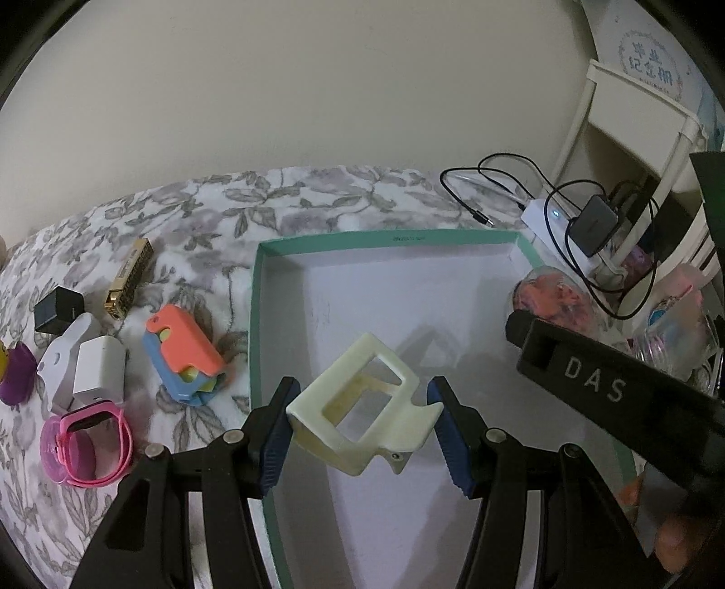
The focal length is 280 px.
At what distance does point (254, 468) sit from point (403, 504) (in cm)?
9.5

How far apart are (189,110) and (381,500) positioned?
0.450 metres

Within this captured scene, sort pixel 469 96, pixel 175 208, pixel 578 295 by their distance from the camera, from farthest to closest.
pixel 469 96, pixel 175 208, pixel 578 295

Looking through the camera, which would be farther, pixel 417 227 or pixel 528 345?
pixel 417 227

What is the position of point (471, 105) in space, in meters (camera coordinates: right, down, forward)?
(0.156, -0.291, 0.290)

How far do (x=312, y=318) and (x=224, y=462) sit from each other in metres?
0.126

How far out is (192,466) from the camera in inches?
2.45

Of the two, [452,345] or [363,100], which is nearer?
[452,345]

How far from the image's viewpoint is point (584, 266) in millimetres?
232

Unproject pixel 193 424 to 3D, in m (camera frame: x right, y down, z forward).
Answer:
(-0.100, 0.067, 0.134)

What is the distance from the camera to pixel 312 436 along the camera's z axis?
89mm

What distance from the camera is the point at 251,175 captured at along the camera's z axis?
294mm

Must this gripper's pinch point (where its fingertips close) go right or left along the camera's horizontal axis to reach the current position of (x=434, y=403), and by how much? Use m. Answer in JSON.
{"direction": "right", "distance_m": 0.029}

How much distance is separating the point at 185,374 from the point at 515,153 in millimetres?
511

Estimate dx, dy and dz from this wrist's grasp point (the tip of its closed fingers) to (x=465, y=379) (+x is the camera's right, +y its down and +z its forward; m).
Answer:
(0.067, 0.009, 0.035)

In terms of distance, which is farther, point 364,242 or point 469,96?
point 469,96

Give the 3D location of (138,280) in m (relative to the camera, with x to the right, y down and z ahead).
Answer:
(-0.197, -0.027, 0.188)

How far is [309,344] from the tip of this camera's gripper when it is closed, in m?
0.053

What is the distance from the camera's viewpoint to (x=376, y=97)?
28.0 cm

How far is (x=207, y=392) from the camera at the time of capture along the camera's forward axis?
13.9 centimetres

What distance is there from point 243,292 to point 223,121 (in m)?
0.265

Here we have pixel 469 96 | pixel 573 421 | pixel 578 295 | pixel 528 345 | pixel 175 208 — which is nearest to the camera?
pixel 528 345

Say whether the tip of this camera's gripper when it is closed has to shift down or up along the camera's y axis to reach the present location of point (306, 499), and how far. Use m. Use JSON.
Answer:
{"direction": "down", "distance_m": 0.062}

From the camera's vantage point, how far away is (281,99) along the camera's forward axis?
0.870ft

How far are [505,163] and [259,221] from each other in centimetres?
39.2

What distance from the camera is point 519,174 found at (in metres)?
0.383

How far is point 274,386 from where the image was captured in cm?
15.2
